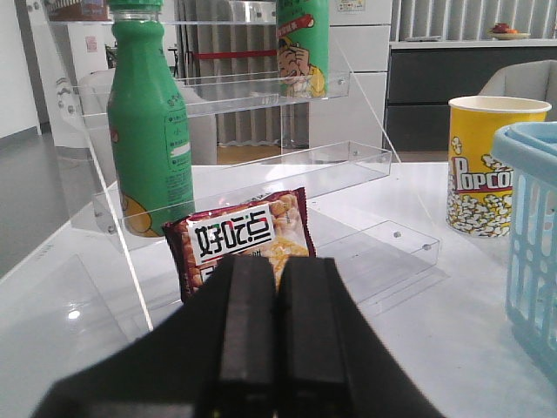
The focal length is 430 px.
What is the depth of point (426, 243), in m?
0.564
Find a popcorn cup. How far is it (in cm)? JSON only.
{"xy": [483, 166], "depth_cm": 54.9}
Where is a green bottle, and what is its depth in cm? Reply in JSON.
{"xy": [150, 131], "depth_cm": 35.1}
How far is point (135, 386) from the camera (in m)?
0.062
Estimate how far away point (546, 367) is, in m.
0.352
